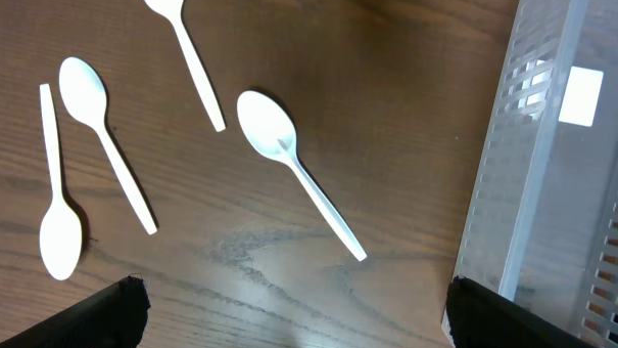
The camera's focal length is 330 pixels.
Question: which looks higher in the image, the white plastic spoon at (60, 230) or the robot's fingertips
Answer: In the image, the white plastic spoon at (60, 230) appears higher than the robot's fingertips.

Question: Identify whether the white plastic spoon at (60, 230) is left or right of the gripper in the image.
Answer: Left, no doubt.

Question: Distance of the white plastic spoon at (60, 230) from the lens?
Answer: Looks like 11.1 inches.

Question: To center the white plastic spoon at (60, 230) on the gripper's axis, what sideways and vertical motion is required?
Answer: The gripper should go 7.8 inches to the left and 3.6 inches down.

